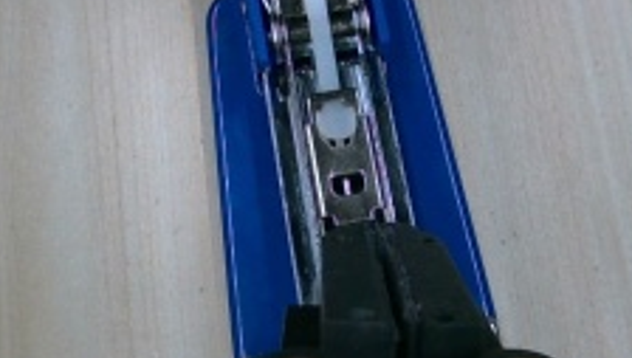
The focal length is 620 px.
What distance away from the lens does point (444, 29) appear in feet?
0.506

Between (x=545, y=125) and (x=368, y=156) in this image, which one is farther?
(x=545, y=125)

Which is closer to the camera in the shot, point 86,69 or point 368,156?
point 368,156

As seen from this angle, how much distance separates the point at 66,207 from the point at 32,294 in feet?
0.071

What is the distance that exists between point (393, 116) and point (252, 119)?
31 millimetres

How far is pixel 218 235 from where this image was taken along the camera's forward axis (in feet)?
0.471

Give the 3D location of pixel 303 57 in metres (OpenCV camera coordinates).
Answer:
(-0.002, -0.023, 0.123)

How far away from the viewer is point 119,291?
14.1 centimetres

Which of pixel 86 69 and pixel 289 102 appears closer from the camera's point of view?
pixel 289 102

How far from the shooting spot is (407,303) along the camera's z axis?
0.078 m

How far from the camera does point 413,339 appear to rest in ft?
0.243

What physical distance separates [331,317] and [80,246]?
0.296 feet

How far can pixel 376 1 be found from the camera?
0.124 m

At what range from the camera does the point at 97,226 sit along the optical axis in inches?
5.69

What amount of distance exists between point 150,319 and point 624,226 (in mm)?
113

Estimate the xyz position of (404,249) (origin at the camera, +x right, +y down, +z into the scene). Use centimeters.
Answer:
(1.3, 1.1, 9.1)

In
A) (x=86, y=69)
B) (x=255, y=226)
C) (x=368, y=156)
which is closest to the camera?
(x=368, y=156)

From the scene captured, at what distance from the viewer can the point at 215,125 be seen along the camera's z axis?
140mm

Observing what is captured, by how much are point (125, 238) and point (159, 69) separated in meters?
0.042

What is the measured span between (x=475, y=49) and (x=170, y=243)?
87 mm

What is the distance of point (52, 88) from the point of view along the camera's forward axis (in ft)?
0.501

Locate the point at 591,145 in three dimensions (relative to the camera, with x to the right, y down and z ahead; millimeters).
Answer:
(66, -8, 147)

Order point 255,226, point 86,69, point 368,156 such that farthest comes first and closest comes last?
point 86,69
point 255,226
point 368,156
